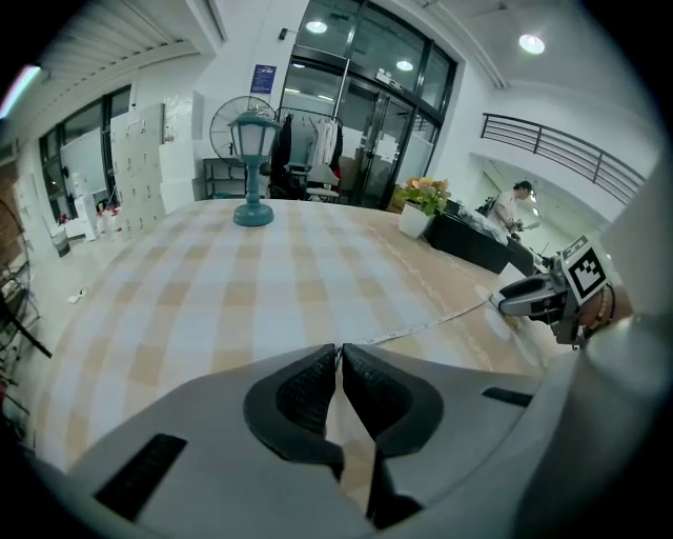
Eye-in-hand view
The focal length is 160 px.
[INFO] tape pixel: <425, 326>
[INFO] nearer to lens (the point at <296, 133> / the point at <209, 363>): point at <209, 363>
